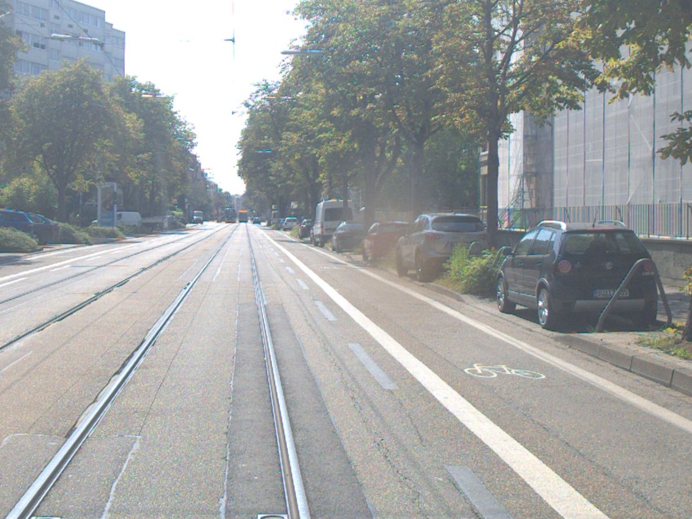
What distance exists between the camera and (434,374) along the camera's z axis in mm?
9838

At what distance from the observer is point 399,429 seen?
7223 mm

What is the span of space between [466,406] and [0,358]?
16.4 feet

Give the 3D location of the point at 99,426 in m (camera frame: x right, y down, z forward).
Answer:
(-1.85, 1.20, 7.36)

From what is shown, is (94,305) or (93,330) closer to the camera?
(93,330)

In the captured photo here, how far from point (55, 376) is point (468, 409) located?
3865mm

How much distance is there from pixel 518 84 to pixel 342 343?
1116 cm

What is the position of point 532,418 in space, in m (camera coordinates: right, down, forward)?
(1.45, 1.18, 7.90)

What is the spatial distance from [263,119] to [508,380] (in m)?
63.5

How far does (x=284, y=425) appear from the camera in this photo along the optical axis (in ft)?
24.3

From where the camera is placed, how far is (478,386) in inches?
365

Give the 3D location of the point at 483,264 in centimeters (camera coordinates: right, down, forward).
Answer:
(276, 8, 2022)

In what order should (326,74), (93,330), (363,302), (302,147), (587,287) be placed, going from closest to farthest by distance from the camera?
(93,330)
(587,287)
(363,302)
(326,74)
(302,147)

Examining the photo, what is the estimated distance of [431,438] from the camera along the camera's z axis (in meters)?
6.93

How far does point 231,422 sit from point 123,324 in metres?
6.41

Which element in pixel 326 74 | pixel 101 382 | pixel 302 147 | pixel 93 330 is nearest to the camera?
pixel 101 382

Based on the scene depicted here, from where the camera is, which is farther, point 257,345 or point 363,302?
point 363,302

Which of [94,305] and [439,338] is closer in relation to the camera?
[439,338]

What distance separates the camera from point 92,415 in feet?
24.9

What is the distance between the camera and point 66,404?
7859mm

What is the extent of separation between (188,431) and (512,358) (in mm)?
5208

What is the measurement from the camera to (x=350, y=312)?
15.8 meters

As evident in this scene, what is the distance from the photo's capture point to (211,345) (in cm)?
1157
